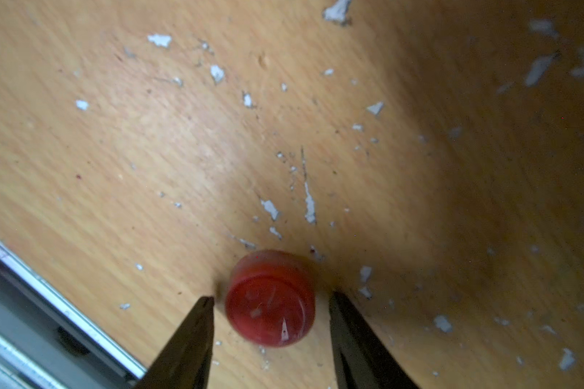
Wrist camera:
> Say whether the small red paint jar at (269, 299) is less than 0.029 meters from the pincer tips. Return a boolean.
True
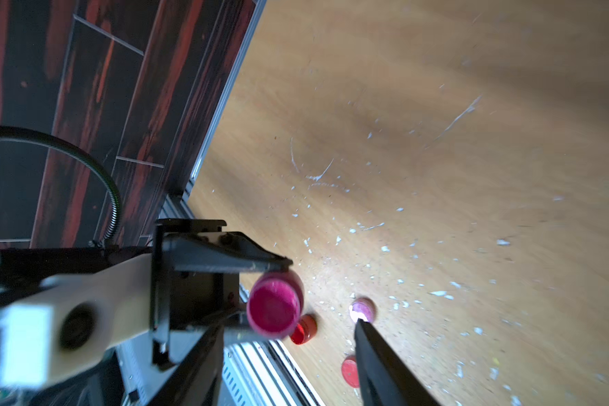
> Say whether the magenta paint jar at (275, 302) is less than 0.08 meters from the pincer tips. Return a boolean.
True
